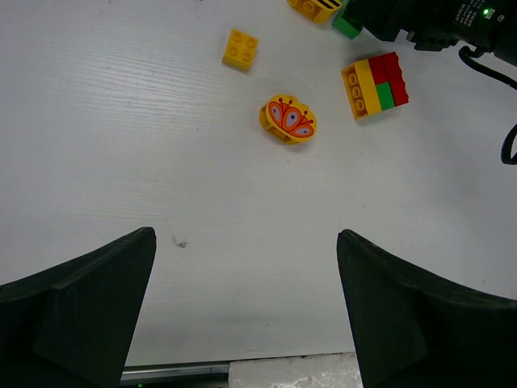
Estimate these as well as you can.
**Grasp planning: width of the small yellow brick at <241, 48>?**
Somewhere near 0.031 metres.

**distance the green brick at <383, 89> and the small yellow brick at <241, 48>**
Approximately 0.173 metres.

